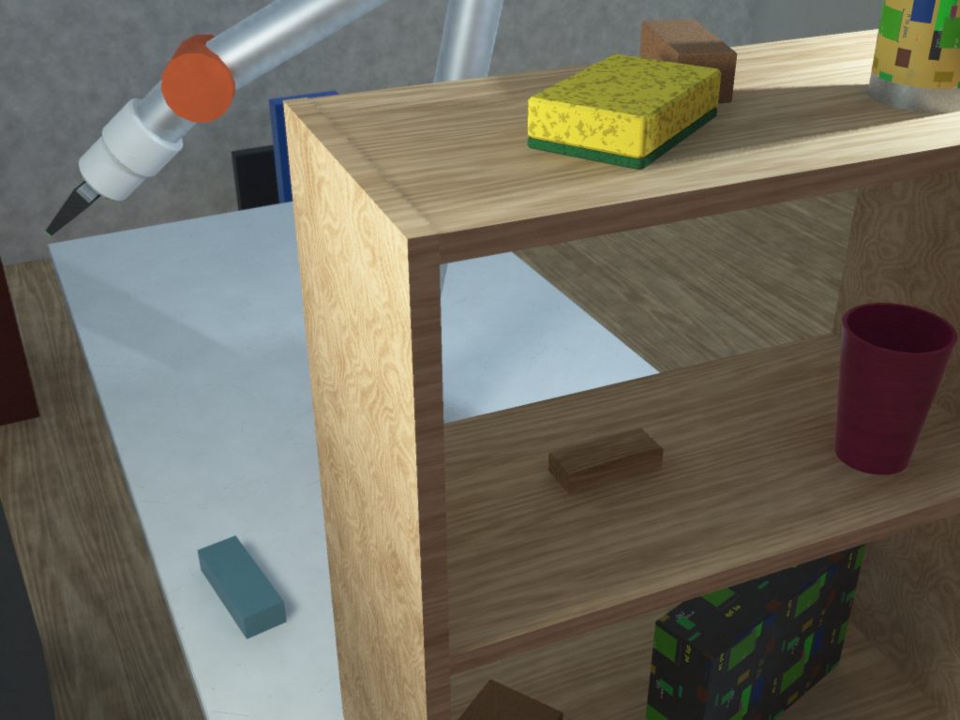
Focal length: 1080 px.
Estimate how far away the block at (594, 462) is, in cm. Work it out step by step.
True size ≈ 8.6 cm
Opposite edges: (552, 474), (659, 445)
Size in the image = √((659 − 552)² + (474 − 445)²) = 111 px
Depth = focal length × true size ÷ size in the image = 1080 × 8.6 ÷ 111 = 83.7 cm
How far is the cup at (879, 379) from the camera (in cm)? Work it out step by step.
True size ≈ 12.8 cm
Opposite edges: (847, 464), (908, 306)
Size in the image = √((908 − 847)² + (464 − 306)²) = 169 px
Depth = focal length × true size ÷ size in the image = 1080 × 12.8 ÷ 169 = 81.8 cm
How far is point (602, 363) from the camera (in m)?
1.548
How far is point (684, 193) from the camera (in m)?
0.564
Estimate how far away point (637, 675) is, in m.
1.016
